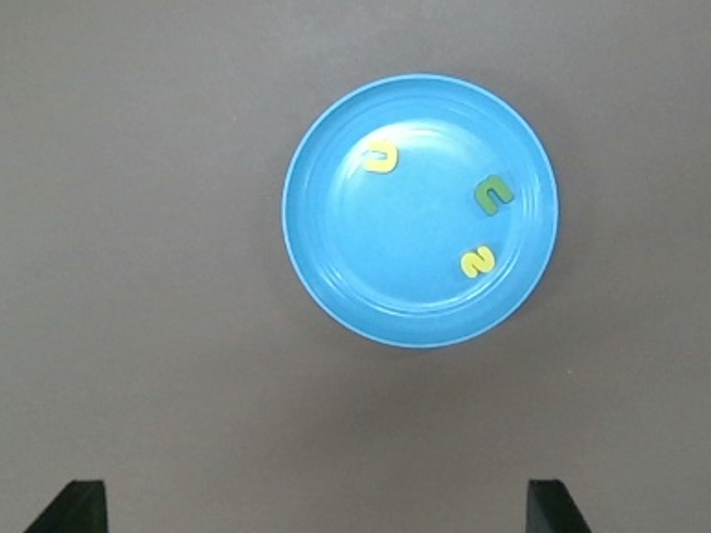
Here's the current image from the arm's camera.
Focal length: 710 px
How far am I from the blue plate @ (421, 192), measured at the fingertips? 14.9 inches
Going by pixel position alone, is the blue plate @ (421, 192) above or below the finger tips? above
